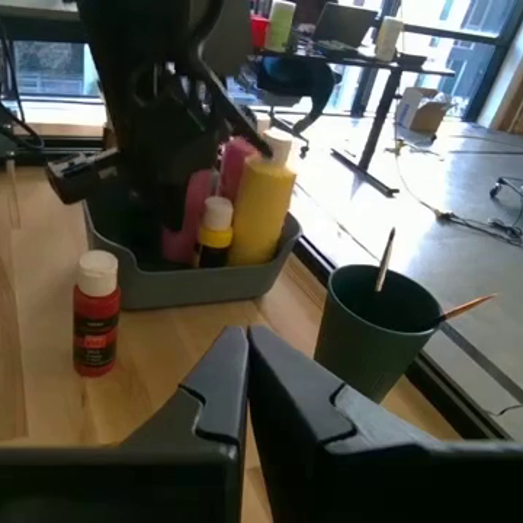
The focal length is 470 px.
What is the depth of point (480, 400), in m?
1.60
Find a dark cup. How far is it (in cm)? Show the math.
Location: (372, 327)
Edges: (326, 293), (415, 357)
Size in the image = √((415 − 326)² + (357 − 293)²) = 110 px
Actual size ≈ 7.4 cm
Depth = focal length × actual size ÷ size in the image = 470 × 7.4 ÷ 110 = 31.6 cm
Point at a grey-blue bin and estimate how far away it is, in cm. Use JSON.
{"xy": [202, 279], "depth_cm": 43.7}
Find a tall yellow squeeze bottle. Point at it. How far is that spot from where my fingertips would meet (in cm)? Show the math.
Where the fingertips would meet: at (254, 341), depth ≈ 10.9 cm
Tall yellow squeeze bottle: at (265, 204), depth ≈ 42.9 cm
Ahead = object depth − fingertip depth = 42.9 − 10.9 = 32.0 cm
Right of the fingertips ≈ 4.1 cm
Down from the fingertips ≈ -7.1 cm
Distance = √(ahead² + right² + down²) = √(32.0² + 4.1² + (-7.1)²) = 33.0 cm
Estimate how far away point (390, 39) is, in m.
2.53
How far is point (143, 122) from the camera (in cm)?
35.5
